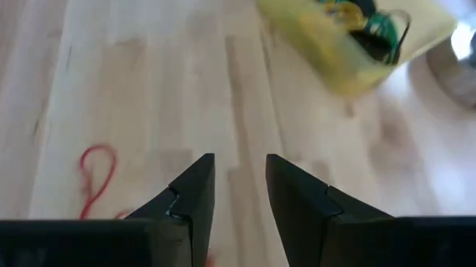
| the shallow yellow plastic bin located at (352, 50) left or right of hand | Right |
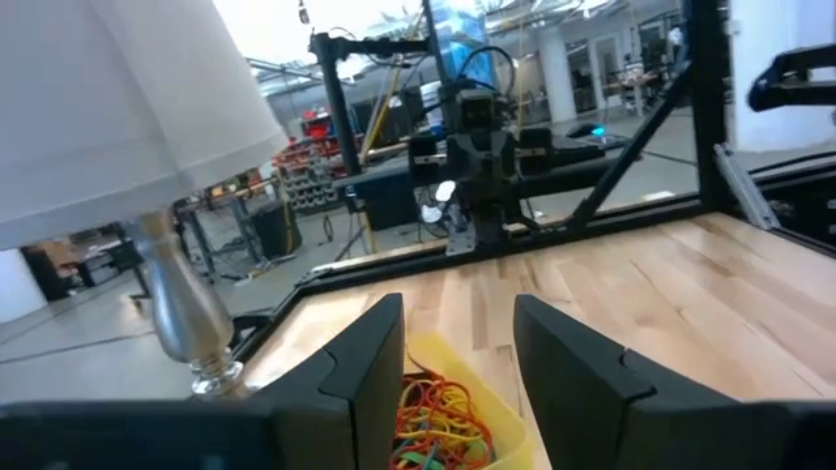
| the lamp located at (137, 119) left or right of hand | Left |
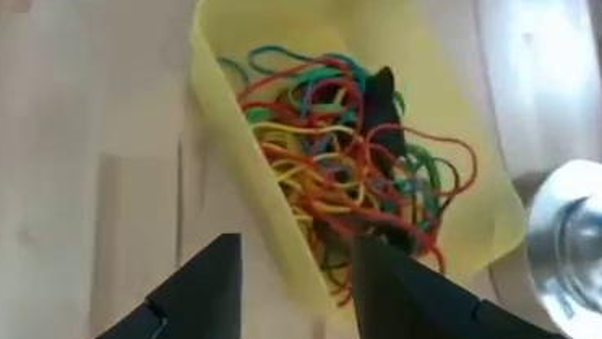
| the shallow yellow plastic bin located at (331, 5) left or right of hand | Right |
